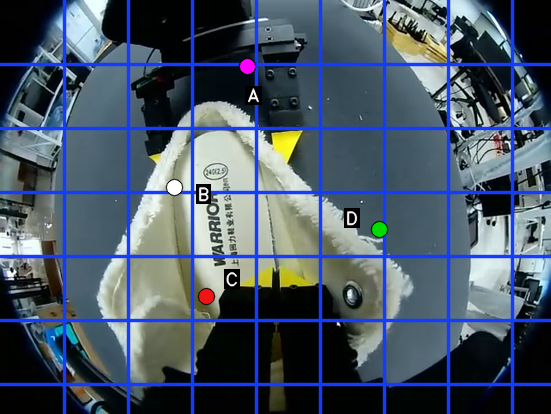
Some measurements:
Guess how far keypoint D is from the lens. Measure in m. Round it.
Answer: 0.14 meters.
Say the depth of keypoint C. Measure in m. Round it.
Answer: 0.10 meters.
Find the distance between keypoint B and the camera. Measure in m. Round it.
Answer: 0.11 meters.
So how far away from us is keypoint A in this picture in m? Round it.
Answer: 0.15 meters.
